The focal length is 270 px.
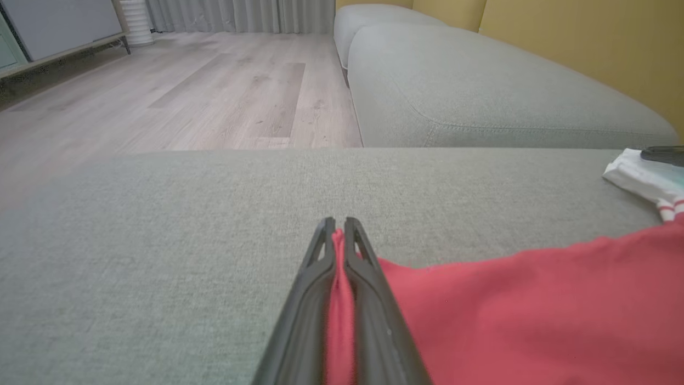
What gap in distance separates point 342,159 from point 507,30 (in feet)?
4.03

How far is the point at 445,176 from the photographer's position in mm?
237

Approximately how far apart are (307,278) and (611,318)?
0.15 metres

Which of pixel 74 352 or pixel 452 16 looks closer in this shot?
pixel 74 352

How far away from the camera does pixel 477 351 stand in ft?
0.36

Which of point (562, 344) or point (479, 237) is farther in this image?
point (479, 237)

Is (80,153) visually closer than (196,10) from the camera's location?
Yes

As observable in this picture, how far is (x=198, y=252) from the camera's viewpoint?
0.16 meters

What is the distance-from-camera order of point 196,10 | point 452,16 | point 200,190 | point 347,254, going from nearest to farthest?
point 347,254 < point 200,190 < point 452,16 < point 196,10

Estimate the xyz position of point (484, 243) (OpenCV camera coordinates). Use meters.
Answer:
(0.089, 0.032, 0.167)

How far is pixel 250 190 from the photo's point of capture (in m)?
0.21

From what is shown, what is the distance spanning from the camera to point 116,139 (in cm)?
103.2

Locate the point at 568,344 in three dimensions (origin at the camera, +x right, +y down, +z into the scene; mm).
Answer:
(100, 67, 112)

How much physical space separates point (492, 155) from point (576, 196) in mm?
86

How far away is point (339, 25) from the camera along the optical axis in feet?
6.10

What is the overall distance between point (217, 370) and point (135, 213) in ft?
0.47

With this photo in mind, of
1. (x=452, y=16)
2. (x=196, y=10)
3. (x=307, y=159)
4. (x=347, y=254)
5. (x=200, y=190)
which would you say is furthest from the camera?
(x=196, y=10)

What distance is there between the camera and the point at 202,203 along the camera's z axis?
0.20 m

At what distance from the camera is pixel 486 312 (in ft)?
0.40

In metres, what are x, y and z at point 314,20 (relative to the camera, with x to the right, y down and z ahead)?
(-0.299, -1.881, 2.980)

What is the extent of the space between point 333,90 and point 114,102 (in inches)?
44.47

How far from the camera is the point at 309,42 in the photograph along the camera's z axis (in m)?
2.65

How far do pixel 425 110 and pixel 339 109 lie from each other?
0.91m
